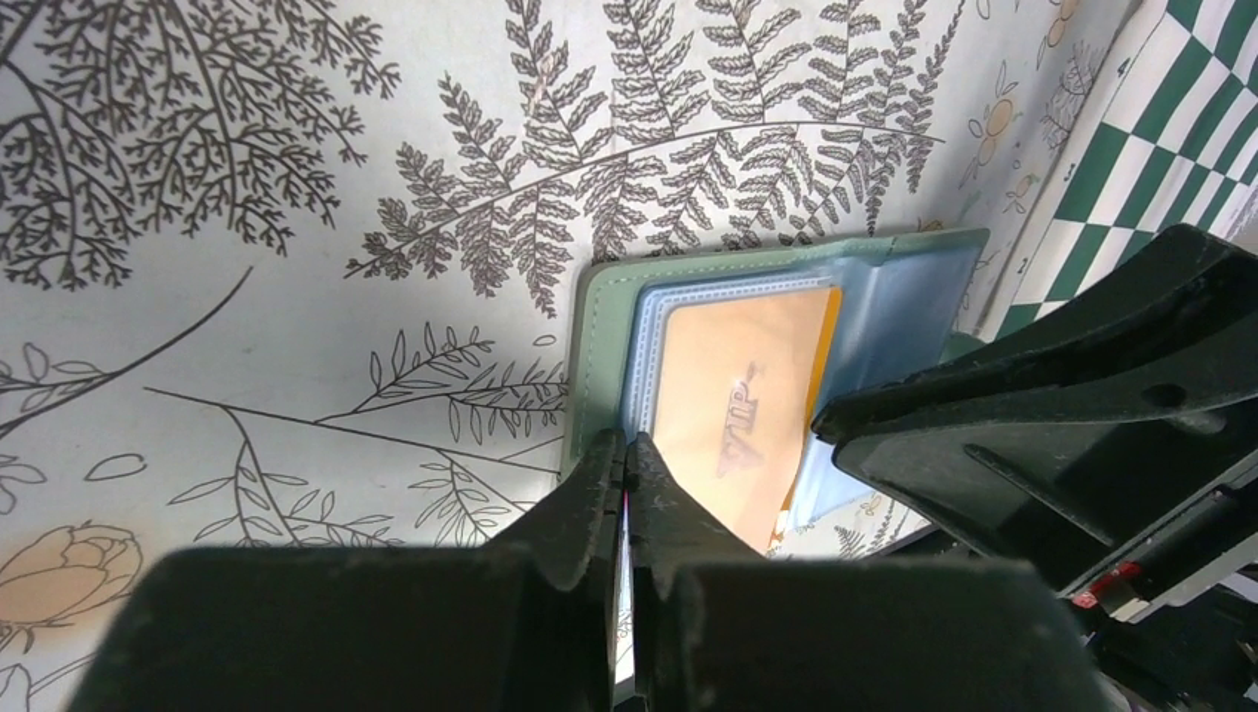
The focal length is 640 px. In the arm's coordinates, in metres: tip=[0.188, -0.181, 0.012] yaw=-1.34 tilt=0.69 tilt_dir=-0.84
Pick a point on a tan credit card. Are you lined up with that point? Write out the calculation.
Tan credit card: at (745, 344)
Going straight down, the gripper lands at: (609, 431)
Gap right in the picture ≈ 0.035 m
Gap up in the picture ≈ 0.015 m
Picture right, in the arm's axes = (cos(yaw), sin(yaw)) = (cos(-1.34), sin(-1.34)) = (0.229, -0.973)
Picture up, in the arm's axes = (-sin(yaw), cos(yaw)) = (0.973, 0.229)
Move = gap right × picture right + gap up × picture up = 0.035 × (0.229, -0.973) + 0.015 × (0.973, 0.229) = (0.023, -0.031) m
Target = tip + move = (0.188, -0.181) + (0.023, -0.031) = (0.211, -0.212) m
Distance to move = √(0.023² + (-0.031)²) = 0.039 m
Lined up (within 0.02 m)? 0.039 ≥ 0.02, so no
